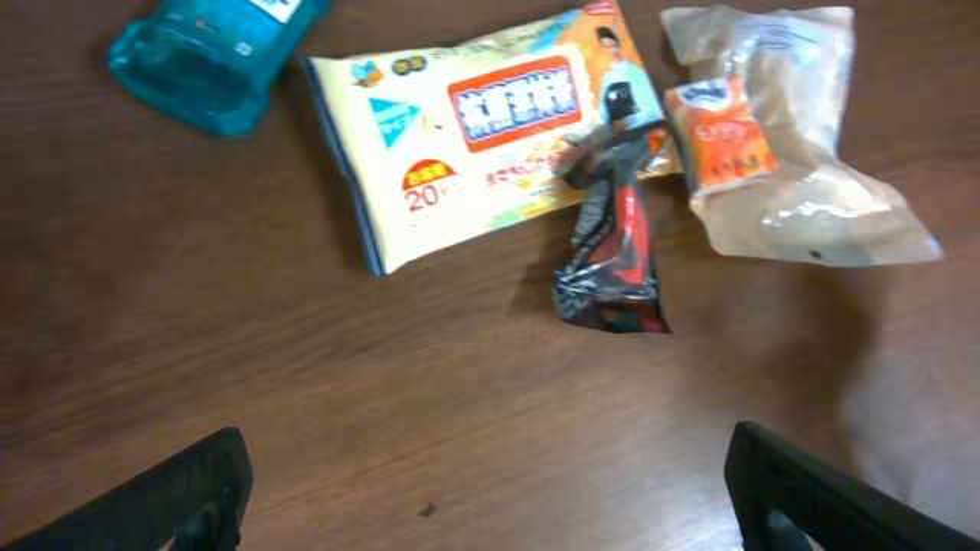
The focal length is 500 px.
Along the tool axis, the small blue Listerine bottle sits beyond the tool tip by 0.229 m.
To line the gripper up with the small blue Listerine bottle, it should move 0.165 m left and 0.060 m up.
